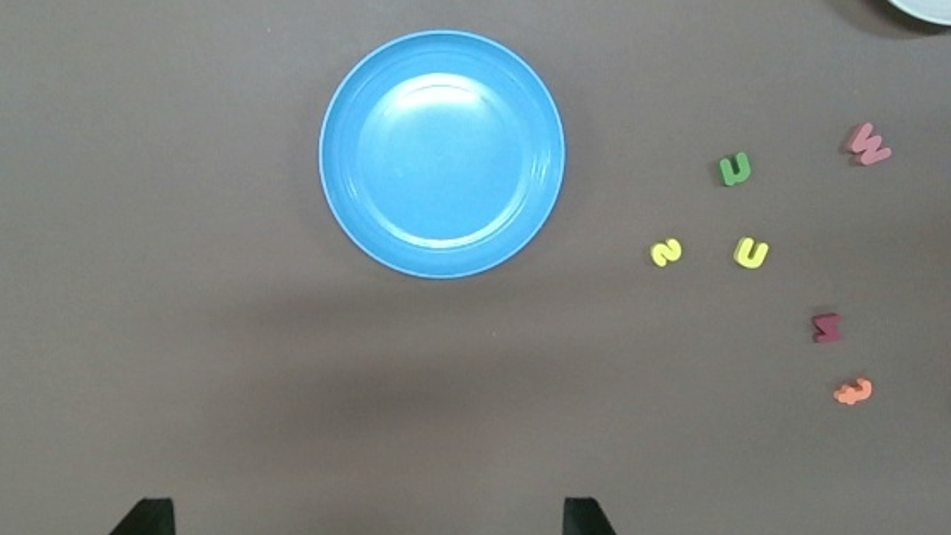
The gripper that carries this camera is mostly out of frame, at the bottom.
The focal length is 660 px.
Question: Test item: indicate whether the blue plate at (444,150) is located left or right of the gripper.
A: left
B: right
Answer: B: right

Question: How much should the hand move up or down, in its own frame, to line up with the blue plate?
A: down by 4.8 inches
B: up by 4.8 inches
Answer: B: up by 4.8 inches

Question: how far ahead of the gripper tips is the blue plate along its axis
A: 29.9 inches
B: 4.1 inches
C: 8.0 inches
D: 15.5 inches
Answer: D: 15.5 inches

